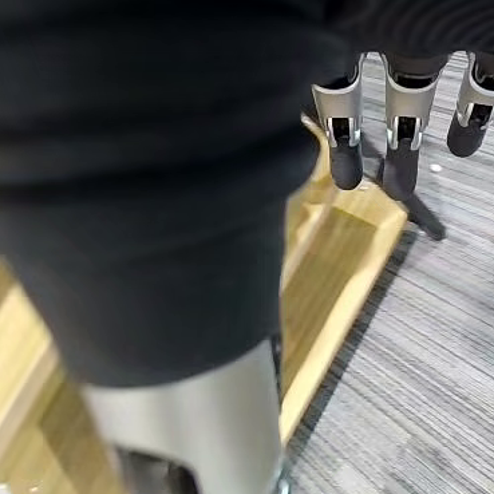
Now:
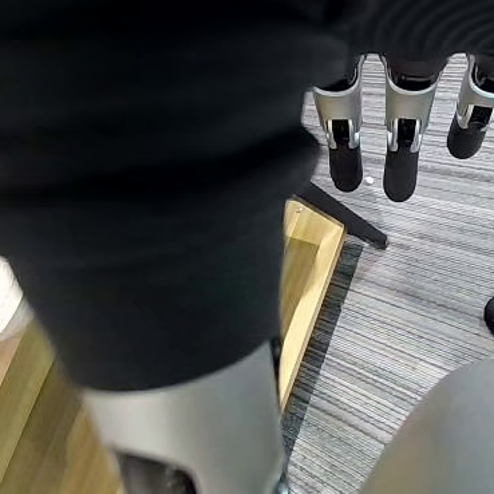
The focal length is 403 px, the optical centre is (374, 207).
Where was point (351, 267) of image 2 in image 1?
[403, 253]
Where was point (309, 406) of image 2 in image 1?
[341, 382]
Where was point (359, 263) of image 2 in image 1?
[412, 250]
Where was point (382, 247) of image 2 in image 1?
[438, 238]
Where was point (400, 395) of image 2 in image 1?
[435, 390]
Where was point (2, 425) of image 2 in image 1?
hidden
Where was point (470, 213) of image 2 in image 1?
out of view
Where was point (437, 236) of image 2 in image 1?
out of view
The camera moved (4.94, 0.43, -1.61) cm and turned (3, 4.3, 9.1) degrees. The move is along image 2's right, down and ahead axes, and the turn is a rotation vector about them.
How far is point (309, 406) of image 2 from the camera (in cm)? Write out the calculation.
Same point in image 1: (341, 382)
Lens distortion: small
Without the rotation = (341, 382) rotated by (-3, -4.3, -9.1) degrees = (340, 414)
Shift in x = 340 - 309 = 31 px
Pixels from centre = 340 - 374 = -34 px
Depth = (focal length × move right - pixels from centre × move ahead) / shift = (403 × 4.94 - (-34) × (-1.61)) / 31 = (1990.82 - 54.74) / 31 = 1936.08 / 31 = 62.5 cm
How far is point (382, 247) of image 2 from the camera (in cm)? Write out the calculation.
Same point in image 1: (438, 238)
Lens distortion: small
Without the rotation = (438, 238) rotated by (-3, -4.3, -9.1) degrees = (413, 251)
Shift in x = 413 - 382 = 31 px
Pixels from centre = 413 - 374 = 39 px
Depth = (focal length × move right - pixels from centre × move ahead) / shift = (403 × 4.94 - 39 × (-1.61)) / 31 = (1990.82 - (-62.79)) / 31 = 2053.61 / 31 = 66.2 cm
